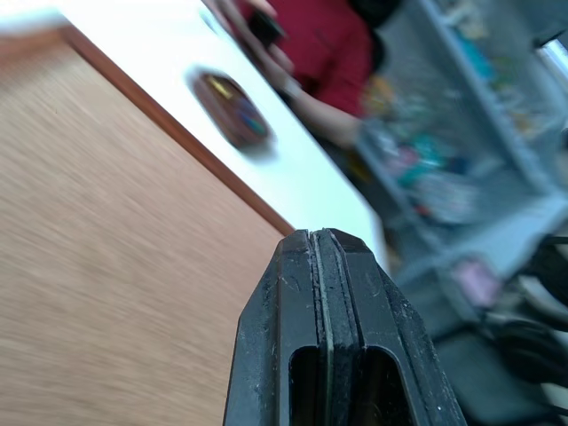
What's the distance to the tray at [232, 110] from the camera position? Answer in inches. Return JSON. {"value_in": 11.9}
